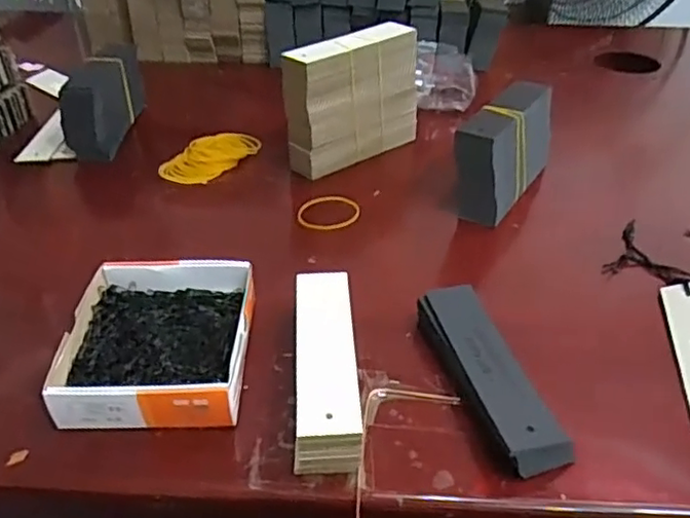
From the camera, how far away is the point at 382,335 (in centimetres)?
40.7

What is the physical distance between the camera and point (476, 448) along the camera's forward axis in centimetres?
34.3

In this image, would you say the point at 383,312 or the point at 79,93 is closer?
the point at 383,312

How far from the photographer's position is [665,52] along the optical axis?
46.84 inches

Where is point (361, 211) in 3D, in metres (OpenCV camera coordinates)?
(0.014, -0.039, 0.530)

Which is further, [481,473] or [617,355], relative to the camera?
[617,355]

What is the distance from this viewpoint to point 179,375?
0.366m

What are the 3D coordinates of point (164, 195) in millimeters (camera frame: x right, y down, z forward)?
(-155, -54, 556)

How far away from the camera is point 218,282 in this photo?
0.422 metres

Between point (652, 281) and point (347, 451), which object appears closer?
point (347, 451)

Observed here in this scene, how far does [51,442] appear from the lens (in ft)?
1.127

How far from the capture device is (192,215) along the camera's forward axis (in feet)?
1.774

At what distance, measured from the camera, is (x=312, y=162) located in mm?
557

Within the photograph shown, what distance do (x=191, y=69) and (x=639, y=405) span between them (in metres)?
0.644

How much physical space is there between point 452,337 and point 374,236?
0.150 meters

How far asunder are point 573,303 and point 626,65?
48.6 centimetres

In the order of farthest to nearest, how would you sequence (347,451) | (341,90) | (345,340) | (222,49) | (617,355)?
(222,49) > (341,90) > (617,355) > (345,340) > (347,451)

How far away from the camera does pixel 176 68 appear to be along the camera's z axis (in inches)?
31.27

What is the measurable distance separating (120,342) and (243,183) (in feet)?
0.742

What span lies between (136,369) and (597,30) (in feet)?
3.743

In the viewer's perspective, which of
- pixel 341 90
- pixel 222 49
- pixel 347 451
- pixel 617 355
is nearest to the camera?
pixel 347 451

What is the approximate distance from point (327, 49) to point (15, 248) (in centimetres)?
36.2

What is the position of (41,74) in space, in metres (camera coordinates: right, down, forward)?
(-0.351, -0.213, 0.747)
